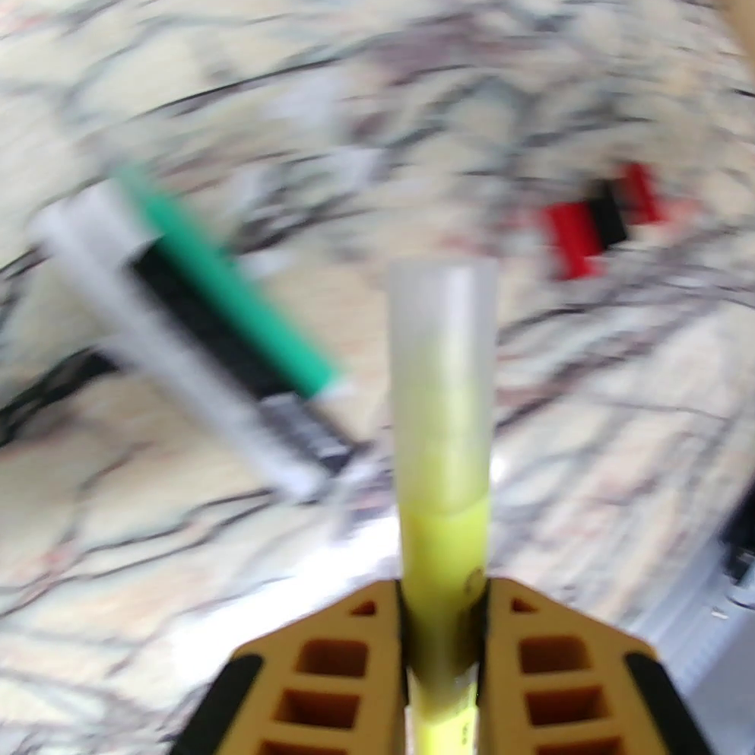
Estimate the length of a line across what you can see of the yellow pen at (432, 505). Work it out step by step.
Physical size: about 1.4 cm
Opposite edges: (398, 505), (489, 506)
Size in the image = sqrt((489 - 398)^2 + (506 - 505)^2) = 91 px
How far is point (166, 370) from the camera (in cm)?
14.5
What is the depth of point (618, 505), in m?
0.256
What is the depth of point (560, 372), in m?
0.240
